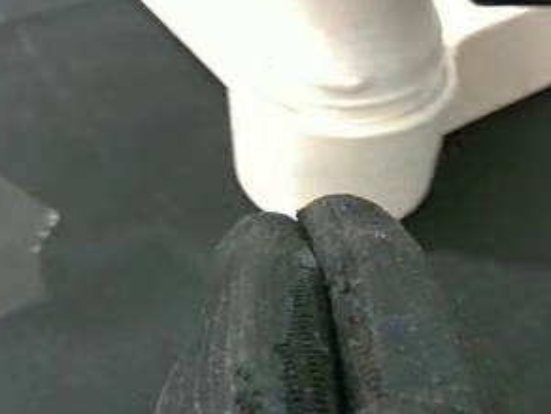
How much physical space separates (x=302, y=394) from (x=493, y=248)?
136mm

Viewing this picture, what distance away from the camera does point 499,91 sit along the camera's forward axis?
22.2 cm

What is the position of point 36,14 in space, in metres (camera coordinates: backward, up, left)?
(-0.263, 0.067, 0.083)

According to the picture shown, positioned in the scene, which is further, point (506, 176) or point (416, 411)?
point (506, 176)

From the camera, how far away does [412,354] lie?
0.218 feet

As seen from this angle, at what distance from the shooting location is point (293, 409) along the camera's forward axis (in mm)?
63

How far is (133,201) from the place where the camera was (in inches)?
7.87

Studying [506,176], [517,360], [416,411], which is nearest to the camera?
[416,411]

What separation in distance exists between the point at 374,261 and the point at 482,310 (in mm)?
110

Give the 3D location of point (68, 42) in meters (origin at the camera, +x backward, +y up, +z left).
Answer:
(-0.251, 0.054, 0.068)

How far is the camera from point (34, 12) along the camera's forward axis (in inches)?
10.38

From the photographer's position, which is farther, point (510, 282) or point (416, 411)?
point (510, 282)

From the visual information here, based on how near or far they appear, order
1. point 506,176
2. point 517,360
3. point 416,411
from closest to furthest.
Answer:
point 416,411
point 517,360
point 506,176

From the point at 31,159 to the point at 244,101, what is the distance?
2.69 inches

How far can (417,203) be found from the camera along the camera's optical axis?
0.199 m

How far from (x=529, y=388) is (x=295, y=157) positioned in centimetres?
7.0

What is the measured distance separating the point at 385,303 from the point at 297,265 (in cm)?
1.0

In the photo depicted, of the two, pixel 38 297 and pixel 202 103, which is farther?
pixel 202 103

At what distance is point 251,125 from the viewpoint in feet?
0.598

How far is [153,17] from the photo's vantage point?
26.1 cm

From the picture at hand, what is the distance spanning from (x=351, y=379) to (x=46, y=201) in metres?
0.149

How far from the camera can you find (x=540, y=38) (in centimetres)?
21.7

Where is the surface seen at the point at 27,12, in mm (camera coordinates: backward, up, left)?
(-264, 68, 86)
